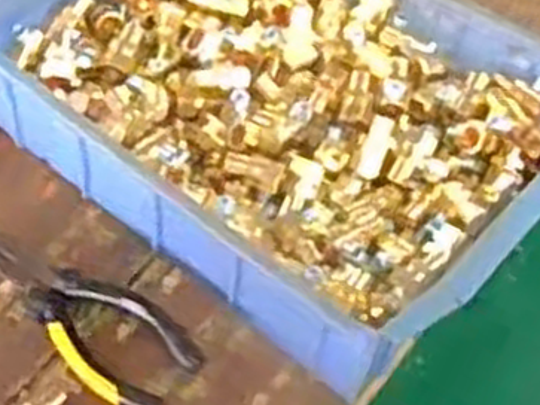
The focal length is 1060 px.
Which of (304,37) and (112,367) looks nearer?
(112,367)

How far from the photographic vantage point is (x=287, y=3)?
0.608 metres

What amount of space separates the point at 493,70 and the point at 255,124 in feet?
0.450

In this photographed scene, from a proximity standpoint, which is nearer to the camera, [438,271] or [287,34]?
[438,271]

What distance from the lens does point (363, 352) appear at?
497 millimetres

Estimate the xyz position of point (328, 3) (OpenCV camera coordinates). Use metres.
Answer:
(0.033, -0.114, 0.609)

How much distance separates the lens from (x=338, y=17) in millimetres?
605

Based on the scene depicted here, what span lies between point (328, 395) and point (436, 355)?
0.923m

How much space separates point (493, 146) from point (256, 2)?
0.517 feet

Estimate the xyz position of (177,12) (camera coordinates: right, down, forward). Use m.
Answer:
(-0.053, -0.109, 0.608)

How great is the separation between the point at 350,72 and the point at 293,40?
40 millimetres

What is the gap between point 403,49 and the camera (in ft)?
1.975

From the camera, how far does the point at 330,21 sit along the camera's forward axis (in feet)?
1.981

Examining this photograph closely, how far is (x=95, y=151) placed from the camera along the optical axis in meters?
0.561

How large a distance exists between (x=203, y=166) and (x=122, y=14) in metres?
0.104

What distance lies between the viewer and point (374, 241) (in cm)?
53.9

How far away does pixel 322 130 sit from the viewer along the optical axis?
0.574 meters

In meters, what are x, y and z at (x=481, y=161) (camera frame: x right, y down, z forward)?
(0.111, -0.021, 0.561)

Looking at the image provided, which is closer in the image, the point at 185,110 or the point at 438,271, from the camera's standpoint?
the point at 438,271

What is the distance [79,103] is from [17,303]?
0.371ft

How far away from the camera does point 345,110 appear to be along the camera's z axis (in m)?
0.578
